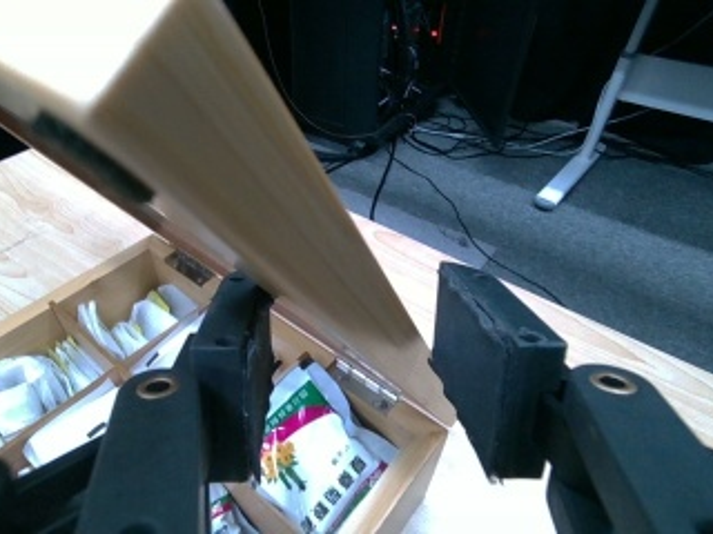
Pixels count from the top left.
<question>what depth is the spot at pixel (678, 352) at
Measure in m. Digits only.</question>
<answer>1.23</answer>
<question>Check which of the spot at pixel (475, 181) and the spot at pixel (622, 394) is farther from the camera.</question>
<answer>spot at pixel (475, 181)</answer>
<question>Less than 0.81 m between the lens and the spot at pixel (689, 72)? Reply YES or NO.</question>
<answer>NO</answer>
